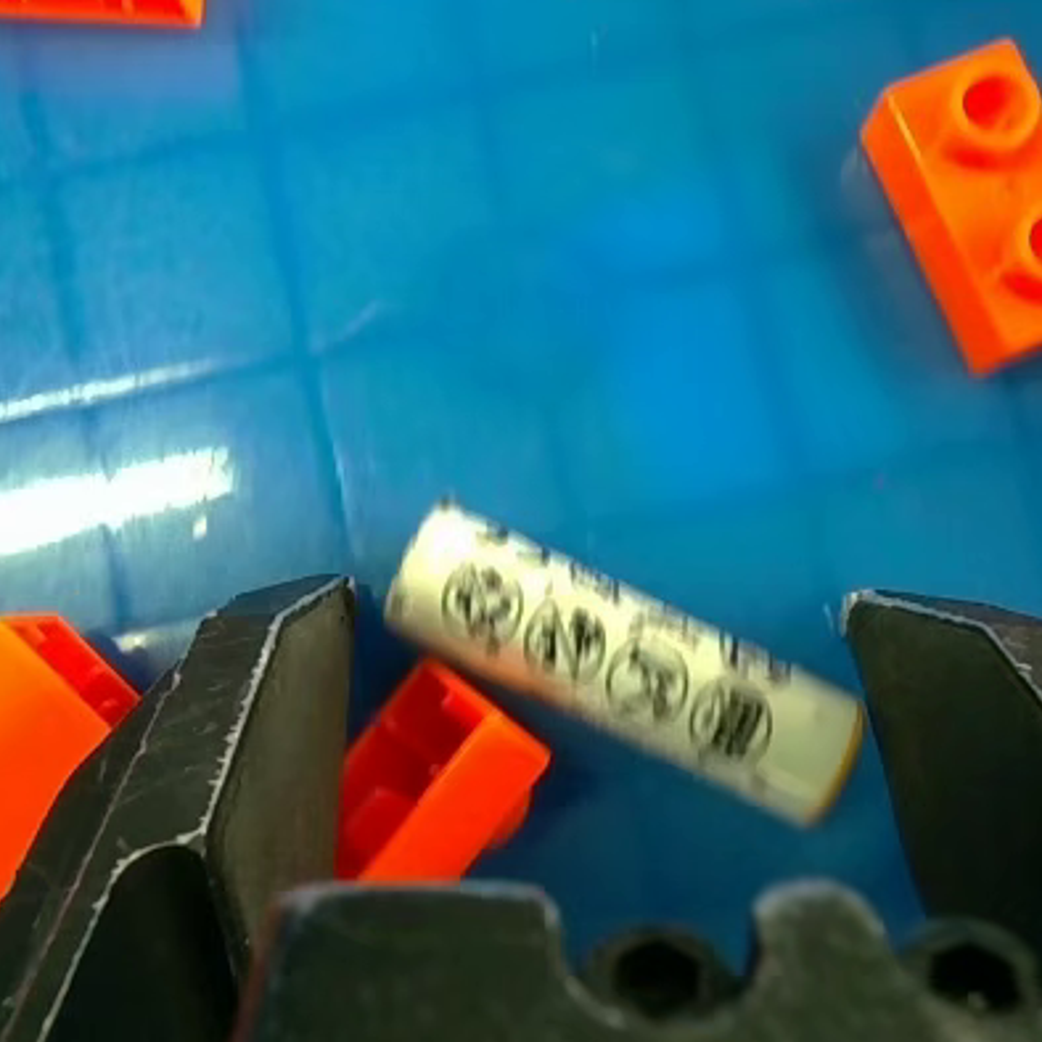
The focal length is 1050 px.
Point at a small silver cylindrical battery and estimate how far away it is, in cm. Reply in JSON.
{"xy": [482, 596], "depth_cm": 10.1}
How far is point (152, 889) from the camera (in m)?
0.06
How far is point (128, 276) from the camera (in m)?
0.12
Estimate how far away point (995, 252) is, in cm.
10.7
